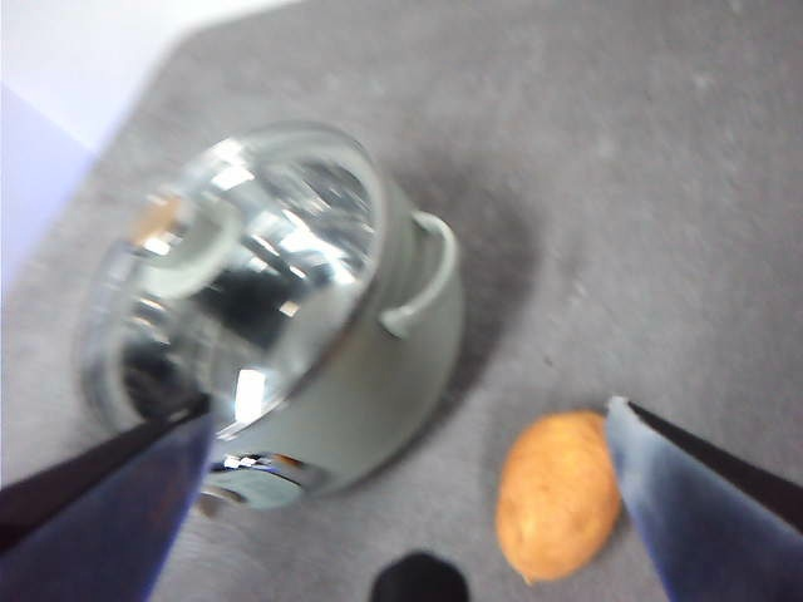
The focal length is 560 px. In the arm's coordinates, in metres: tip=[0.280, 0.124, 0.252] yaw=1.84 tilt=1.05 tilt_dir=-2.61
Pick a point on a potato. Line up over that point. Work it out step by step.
Potato: at (558, 496)
Where the gripper would land: (568, 565)
Offset right in the picture ≈ 0.003 m
Offset up in the picture ≈ 0.027 m
Picture right, in the arm's axes = (cos(yaw), sin(yaw)) = (cos(1.84), sin(1.84)) = (-0.266, 0.964)
Picture up, in the arm's axes = (-sin(yaw), cos(yaw)) = (-0.964, -0.266)
Move = offset right × picture right + offset up × picture up = 0.003 × (-0.266, 0.964) + 0.027 × (-0.964, -0.266) = (-0.027, -0.004) m
Target = tip + move = (0.280, 0.124) + (-0.027, -0.004) = (0.253, 0.120) m
Distance to move = √((-0.027)² + (-0.004)²) = 0.027 m
Lined up to begin with (within 0.02 m)? 0.027 ≥ 0.02, so no
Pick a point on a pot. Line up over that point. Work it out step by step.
Pot: at (353, 401)
Where the gripper would land: (568, 565)
Offset right in the picture ≈ -0.096 m
Offset up in the picture ≈ 0.080 m
Picture right, in the arm's axes = (cos(yaw), sin(yaw)) = (cos(1.84), sin(1.84)) = (-0.266, 0.964)
Picture up, in the arm's axes = (-sin(yaw), cos(yaw)) = (-0.964, -0.266)
Move = offset right × picture right + offset up × picture up = -0.096 × (-0.266, 0.964) + 0.080 × (-0.964, -0.266) = (-0.052, -0.114) m
Target = tip + move = (0.280, 0.124) + (-0.052, -0.114) = (0.228, 0.010) m
Distance to move = √((-0.052)² + (-0.114)²) = 0.125 m
Lined up to begin with (within 0.02 m)? 0.125 ≥ 0.02, so no
